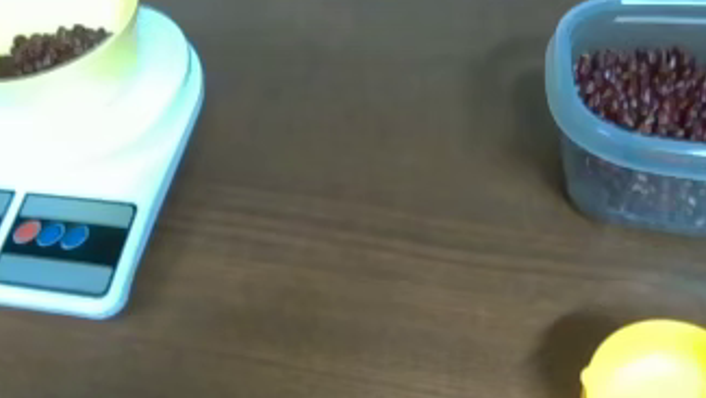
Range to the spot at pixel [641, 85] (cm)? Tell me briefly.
The camera depth at the spot at pixel [641, 85] is 37.5cm.

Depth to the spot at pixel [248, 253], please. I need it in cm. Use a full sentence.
In this image, the depth of the spot at pixel [248, 253] is roughly 37.1cm.

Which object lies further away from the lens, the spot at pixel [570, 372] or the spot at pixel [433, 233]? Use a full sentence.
Given the spot at pixel [570, 372] and the spot at pixel [433, 233], the farther one from the lens is the spot at pixel [433, 233].

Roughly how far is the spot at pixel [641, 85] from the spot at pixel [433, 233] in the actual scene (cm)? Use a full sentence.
Taking depth into account, the spot at pixel [641, 85] and the spot at pixel [433, 233] are 12.9cm apart.

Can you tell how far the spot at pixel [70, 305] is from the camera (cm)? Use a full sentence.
Judging by eye, the spot at pixel [70, 305] is 33.4cm from the camera.

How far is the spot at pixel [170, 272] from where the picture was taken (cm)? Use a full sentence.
Judging by eye, the spot at pixel [170, 272] is 36.3cm from the camera.

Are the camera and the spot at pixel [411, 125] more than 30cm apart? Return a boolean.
true

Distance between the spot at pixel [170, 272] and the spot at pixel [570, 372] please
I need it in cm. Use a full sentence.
Measured in 3D, the distance from the spot at pixel [170, 272] to the spot at pixel [570, 372] is 19.8cm.

